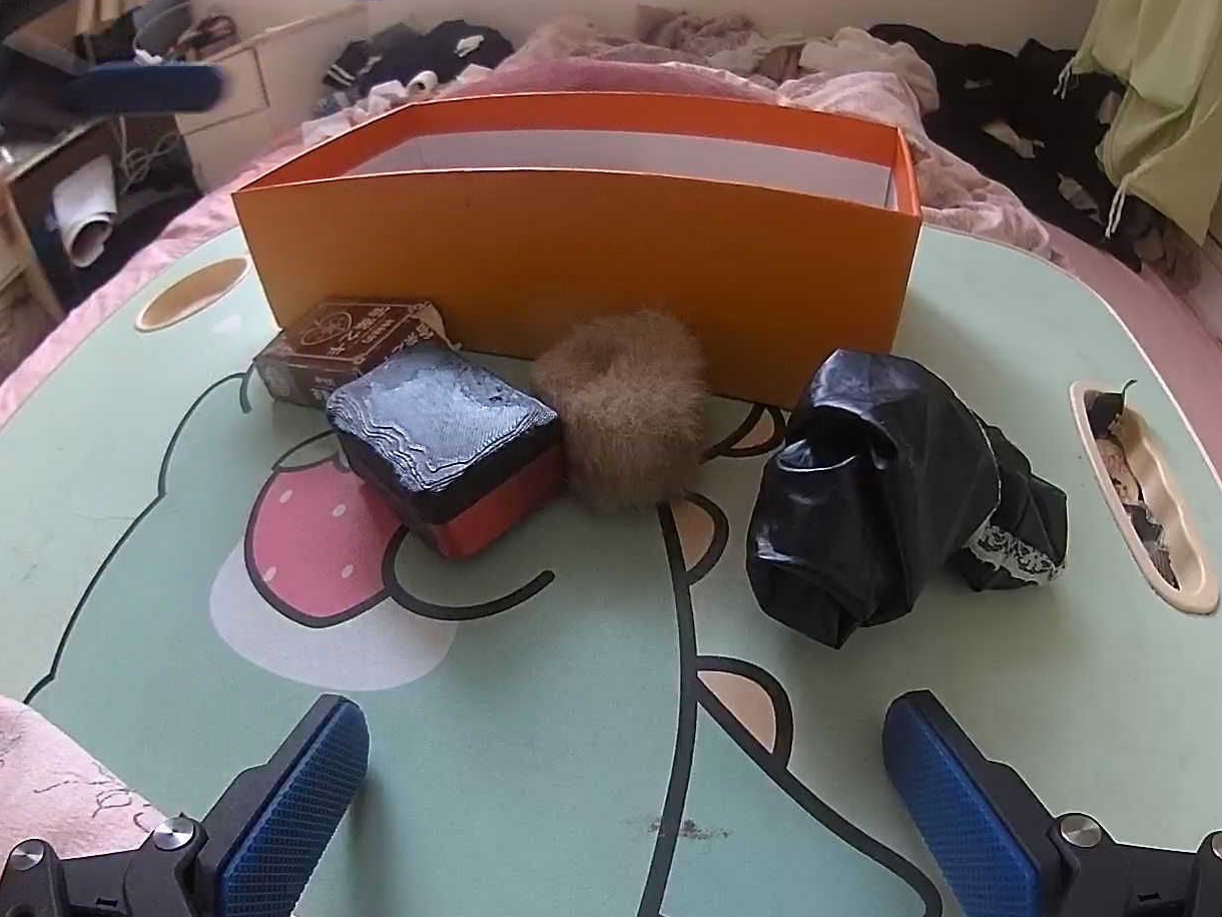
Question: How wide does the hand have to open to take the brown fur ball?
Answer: 0.034 m

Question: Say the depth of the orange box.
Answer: 0.156 m

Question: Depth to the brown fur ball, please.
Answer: 0.138 m

